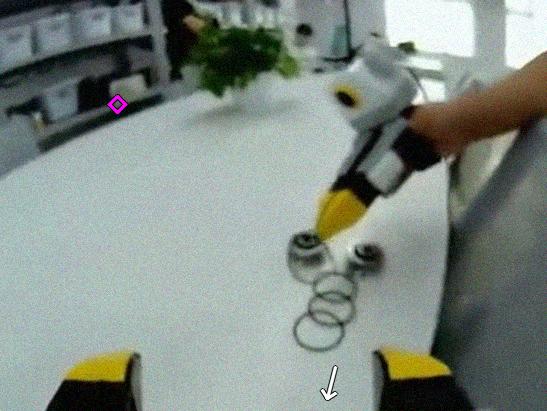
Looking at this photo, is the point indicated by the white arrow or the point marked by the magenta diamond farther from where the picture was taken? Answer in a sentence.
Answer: Looking at the point indicated by the white arrow and the point marked by the magenta diamond, the one further back is the point marked by the magenta diamond.
